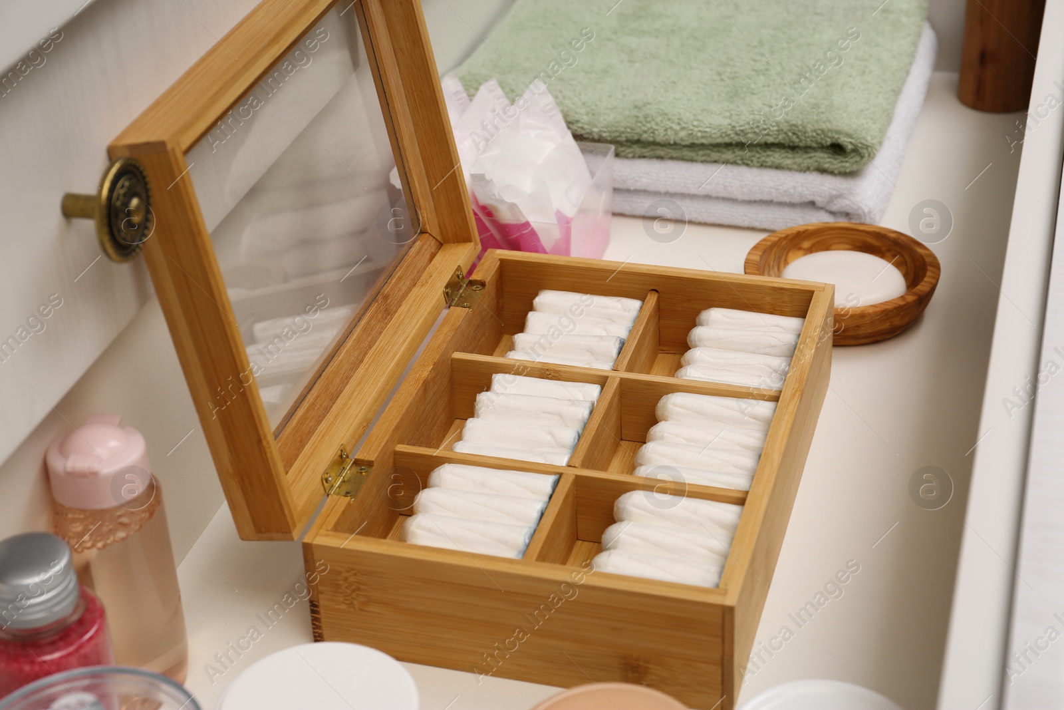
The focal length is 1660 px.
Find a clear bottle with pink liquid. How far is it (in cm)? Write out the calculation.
Position in the image: (120, 539)
Edges: (84, 425), (165, 674)
Size in pixels = sqrt((165 - 84)^2 + (674 - 425)^2) = 262 px
Real size ≈ 10.8 cm
Distance from the camera = focal length * real size / size in pixels = 1660 * 10.8 / 262 = 68.4 cm
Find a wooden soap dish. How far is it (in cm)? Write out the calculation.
Position in the image: (867, 243)
Edges: (761, 241), (929, 298)
Size in pixels = sqrt((929 - 761)^2 + (298 - 241)^2) = 177 px
Real size ≈ 10.2 cm
Distance from the camera = focal length * real size / size in pixels = 1660 * 10.2 / 177 = 95.7 cm
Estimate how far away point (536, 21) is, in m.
1.19
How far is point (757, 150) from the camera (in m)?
1.03
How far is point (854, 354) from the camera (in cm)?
91.0
